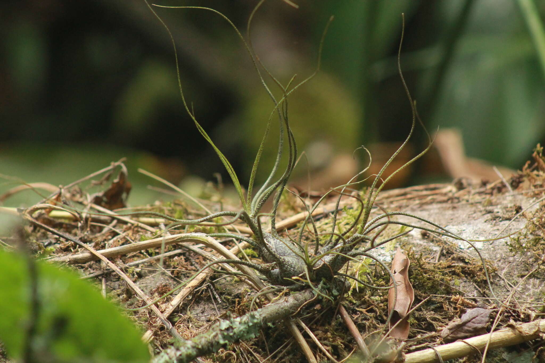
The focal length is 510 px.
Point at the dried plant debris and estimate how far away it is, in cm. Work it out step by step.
Position in the image: (401, 297)
Endpoints: (399, 338), (400, 248)
Size in pixels = sqrt((400 - 399)^2 + (338 - 248)^2) = 90 px
True size: about 5.0 cm
Distance = focal length * true size / size in pixels = 510 * 5.0 / 90 = 28.3 cm
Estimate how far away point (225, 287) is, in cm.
30.3
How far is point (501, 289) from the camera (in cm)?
29.7
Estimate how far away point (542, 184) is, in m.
0.37
